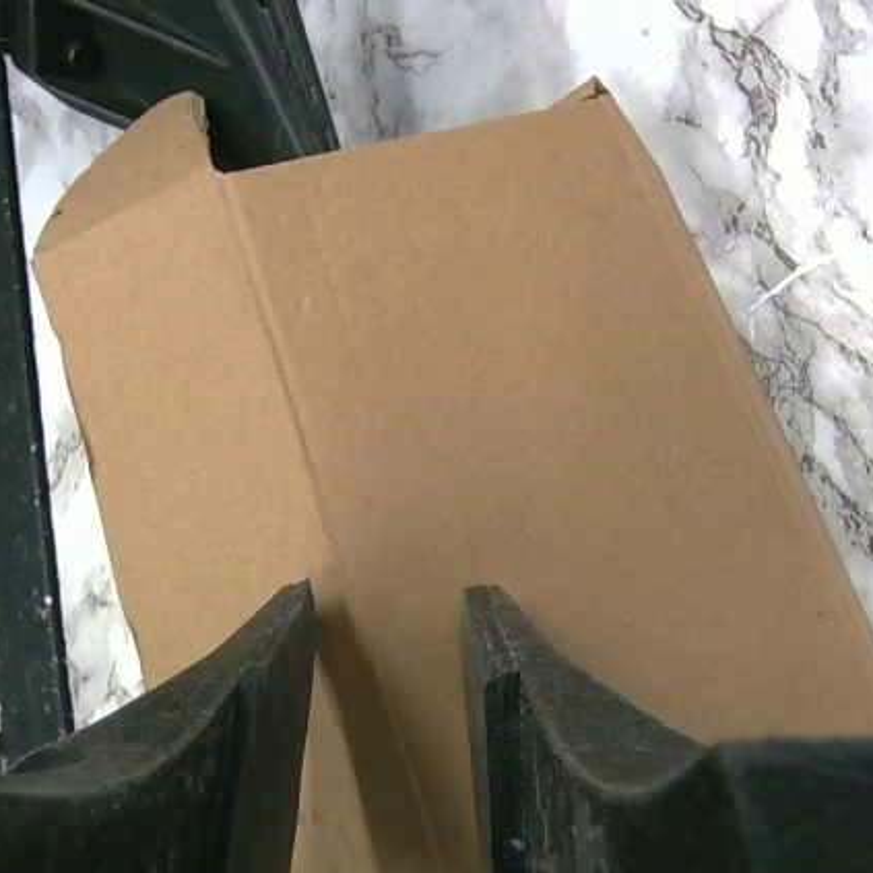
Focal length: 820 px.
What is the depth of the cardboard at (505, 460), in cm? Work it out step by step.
Actual span: about 14.1 cm
Opposite edges: (134, 632), (743, 351)
Span in the image = sqrt((743 - 134)^2 + (632 - 351)^2) = 671 px
Distance from the camera = focal length * actual span / span in the image = 820 * 14.1 / 671 = 17.2 cm
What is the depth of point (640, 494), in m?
0.163
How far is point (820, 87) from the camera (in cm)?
21.5
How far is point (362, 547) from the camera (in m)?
0.156
